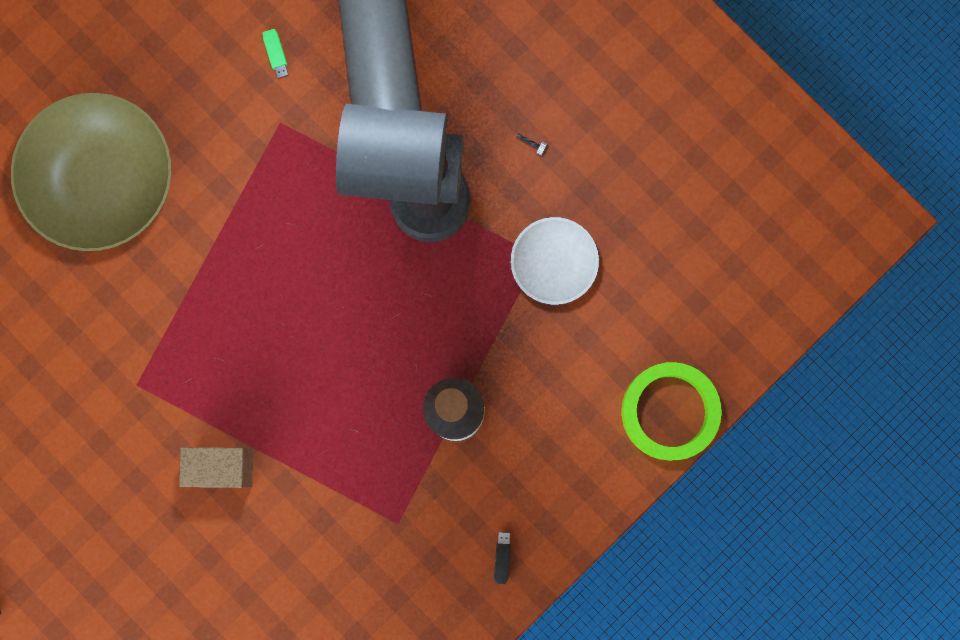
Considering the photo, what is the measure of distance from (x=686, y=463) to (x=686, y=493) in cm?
74.3

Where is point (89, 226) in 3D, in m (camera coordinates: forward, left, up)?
(1.559, 0.423, 0.101)

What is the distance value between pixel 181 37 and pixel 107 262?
262 mm

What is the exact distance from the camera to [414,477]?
5.048 ft

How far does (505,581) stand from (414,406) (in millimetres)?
209

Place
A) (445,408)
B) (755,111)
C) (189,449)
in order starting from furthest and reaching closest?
(755,111)
(189,449)
(445,408)

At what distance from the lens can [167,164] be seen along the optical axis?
153.4 cm

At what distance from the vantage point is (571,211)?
5.143 feet

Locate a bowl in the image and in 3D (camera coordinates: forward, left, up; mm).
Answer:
[554, 260], at (1557, -81, 64)

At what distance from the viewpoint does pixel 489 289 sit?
1558 mm

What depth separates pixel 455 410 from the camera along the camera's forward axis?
1315 mm

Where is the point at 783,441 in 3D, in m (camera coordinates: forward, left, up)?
(2.272, -0.480, -0.192)

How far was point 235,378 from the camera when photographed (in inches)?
61.03

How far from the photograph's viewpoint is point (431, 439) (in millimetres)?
1543

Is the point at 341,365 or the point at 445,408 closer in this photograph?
the point at 445,408

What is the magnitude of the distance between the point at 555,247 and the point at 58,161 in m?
0.550

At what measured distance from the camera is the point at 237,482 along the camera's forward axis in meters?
1.475

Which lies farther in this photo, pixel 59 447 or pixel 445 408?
pixel 59 447
